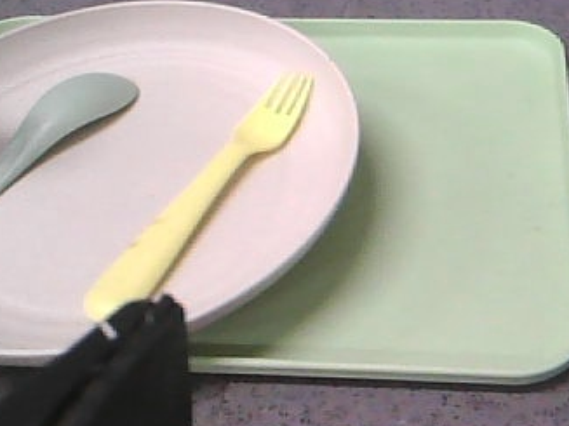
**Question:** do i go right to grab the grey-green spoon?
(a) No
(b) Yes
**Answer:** (a)

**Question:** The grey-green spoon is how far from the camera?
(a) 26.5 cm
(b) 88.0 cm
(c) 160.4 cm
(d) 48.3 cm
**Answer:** (d)

